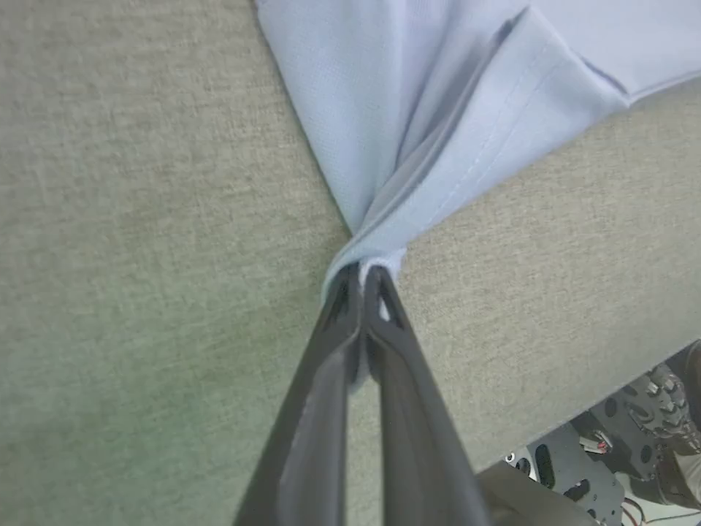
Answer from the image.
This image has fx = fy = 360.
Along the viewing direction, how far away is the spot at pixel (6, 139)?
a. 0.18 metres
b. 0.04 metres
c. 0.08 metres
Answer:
c
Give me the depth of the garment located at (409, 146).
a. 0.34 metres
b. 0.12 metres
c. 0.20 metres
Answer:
b
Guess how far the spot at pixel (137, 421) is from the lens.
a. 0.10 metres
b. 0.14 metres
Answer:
a
